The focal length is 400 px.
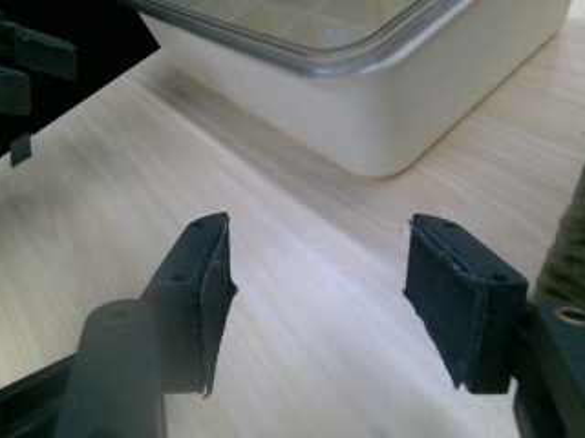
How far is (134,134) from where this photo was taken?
13.03 inches

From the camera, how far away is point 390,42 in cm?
16.1

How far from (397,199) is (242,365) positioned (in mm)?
116

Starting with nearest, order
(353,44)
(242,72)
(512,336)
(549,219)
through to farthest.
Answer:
(512,336)
(353,44)
(549,219)
(242,72)

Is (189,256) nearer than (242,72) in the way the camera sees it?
Yes

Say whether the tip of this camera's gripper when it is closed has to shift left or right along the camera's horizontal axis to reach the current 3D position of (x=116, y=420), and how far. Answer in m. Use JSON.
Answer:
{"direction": "left", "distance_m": 0.028}

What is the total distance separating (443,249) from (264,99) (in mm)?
190

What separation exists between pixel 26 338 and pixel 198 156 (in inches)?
6.18

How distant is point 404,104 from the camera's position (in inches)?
7.16

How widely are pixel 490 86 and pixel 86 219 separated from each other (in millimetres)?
279

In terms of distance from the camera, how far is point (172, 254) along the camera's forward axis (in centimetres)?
8.2

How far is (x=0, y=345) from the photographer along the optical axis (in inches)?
9.11

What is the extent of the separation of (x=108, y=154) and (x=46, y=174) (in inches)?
2.49

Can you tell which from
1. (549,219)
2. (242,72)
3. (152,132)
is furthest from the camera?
(152,132)

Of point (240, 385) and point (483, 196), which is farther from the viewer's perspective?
point (483, 196)

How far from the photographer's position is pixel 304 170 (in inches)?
9.65

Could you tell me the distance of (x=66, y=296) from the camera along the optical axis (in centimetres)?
24.1

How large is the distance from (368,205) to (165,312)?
0.529 feet

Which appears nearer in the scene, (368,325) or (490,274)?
(490,274)

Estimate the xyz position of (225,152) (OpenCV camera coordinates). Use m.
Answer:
(-0.047, -0.047, 0.279)

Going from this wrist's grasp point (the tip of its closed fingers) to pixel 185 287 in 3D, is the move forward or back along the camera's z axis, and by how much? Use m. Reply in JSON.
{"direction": "back", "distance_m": 0.042}

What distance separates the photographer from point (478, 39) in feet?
0.635

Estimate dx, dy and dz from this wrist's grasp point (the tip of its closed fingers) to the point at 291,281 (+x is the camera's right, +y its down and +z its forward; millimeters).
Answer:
(-7, 26, 89)

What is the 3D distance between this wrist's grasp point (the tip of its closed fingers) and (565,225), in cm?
7.3

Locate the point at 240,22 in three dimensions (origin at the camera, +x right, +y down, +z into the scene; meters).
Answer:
(-0.039, -0.148, 0.295)

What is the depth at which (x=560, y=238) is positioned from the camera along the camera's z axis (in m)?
0.121

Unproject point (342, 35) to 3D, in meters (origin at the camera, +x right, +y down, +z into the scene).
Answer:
(0.031, -0.114, 0.245)
